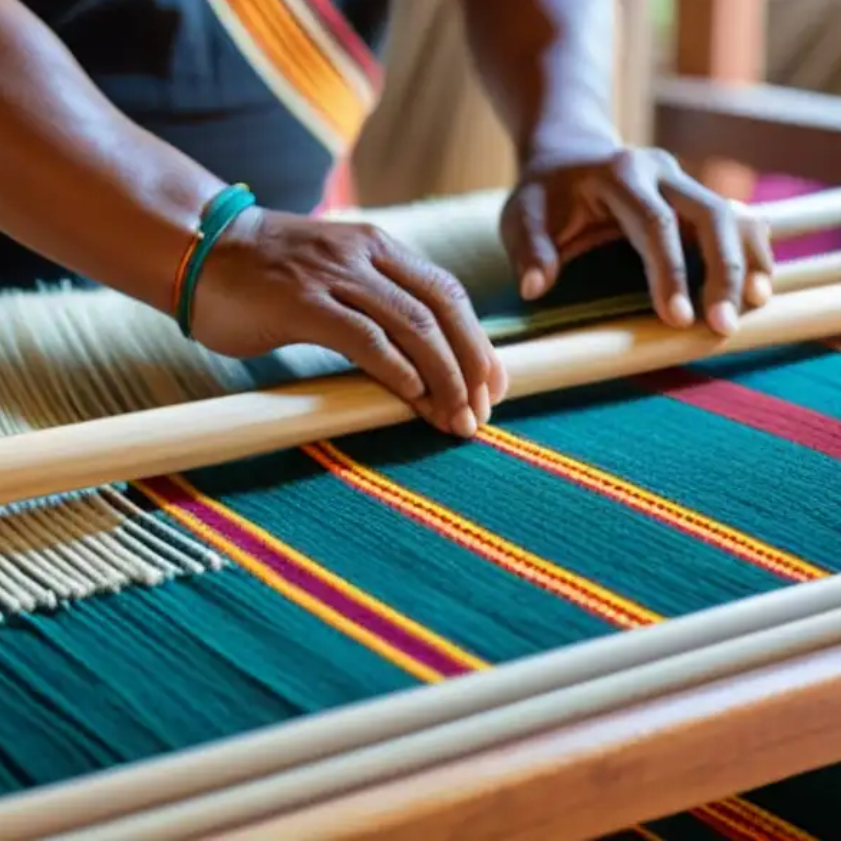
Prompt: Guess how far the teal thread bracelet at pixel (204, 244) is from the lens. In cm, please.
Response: 140.1 centimeters

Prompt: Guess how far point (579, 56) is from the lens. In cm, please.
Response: 177.2 centimeters

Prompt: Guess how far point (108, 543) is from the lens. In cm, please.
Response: 127.8 centimeters

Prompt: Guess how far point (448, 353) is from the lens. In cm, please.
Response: 138.3 centimeters

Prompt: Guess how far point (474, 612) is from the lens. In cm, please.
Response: 120.1 centimeters

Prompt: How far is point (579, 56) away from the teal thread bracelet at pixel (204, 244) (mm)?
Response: 441 millimeters

